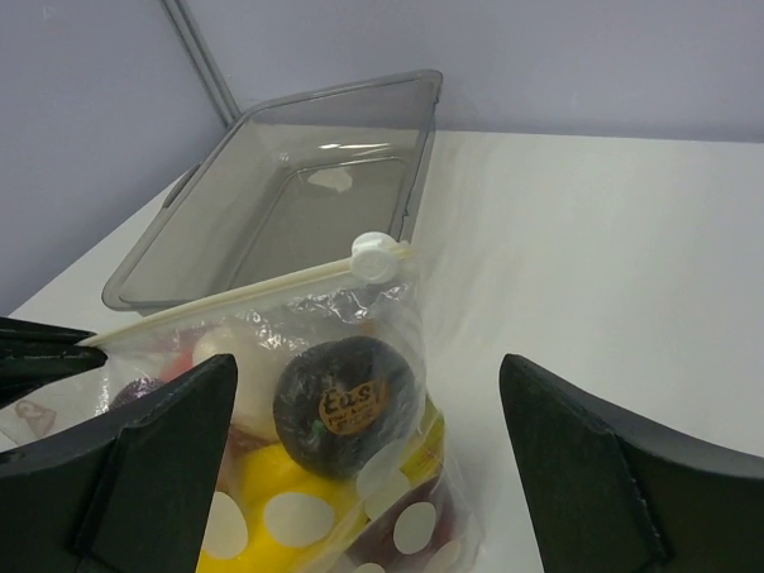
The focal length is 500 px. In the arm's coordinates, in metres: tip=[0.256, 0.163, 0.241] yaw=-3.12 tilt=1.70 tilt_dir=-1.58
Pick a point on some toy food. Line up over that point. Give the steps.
Toy food: at (345, 401)
Spot straight below the gripper: below the image
Gap right in the image ≈ -0.021 m
Gap up in the image ≈ 0.020 m
Image right, in the arm's axes = (cos(yaw), sin(yaw)) = (cos(-3.12), sin(-3.12)) = (-1.000, -0.022)
Image up, in the arm's axes = (-sin(yaw), cos(yaw)) = (0.022, -1.000)
Move = gap right * image right + gap up * image up = -0.021 * (-1.000, -0.022) + 0.020 * (0.022, -1.000) = (0.021, -0.020) m
Target = tip + move = (0.256, 0.163) + (0.021, -0.020) = (0.277, 0.143) m
Distance to move = sqrt(0.021^2 + (-0.020)^2) = 0.029 m
Lined up to begin with (within 0.02 m)? 0.029 >= 0.02, so no
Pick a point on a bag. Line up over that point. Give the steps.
Bag: at (339, 502)
Spot straight below the gripper: below the image
Gap right in the image ≈ -0.037 m
Gap up in the image ≈ 0.002 m
Image right, in the arm's axes = (cos(yaw), sin(yaw)) = (cos(-3.12), sin(-3.12)) = (-1.000, -0.022)
Image up, in the arm's axes = (-sin(yaw), cos(yaw)) = (0.022, -1.000)
Move = gap right * image right + gap up * image up = -0.037 * (-1.000, -0.022) + 0.002 * (0.022, -1.000) = (0.037, -0.001) m
Target = tip + move = (0.256, 0.163) + (0.037, -0.001) = (0.293, 0.162) m
Distance to move = sqrt(0.037^2 + (-0.001)^2) = 0.037 m
Lined up to begin with (within 0.02 m)? 0.037 >= 0.02, so no
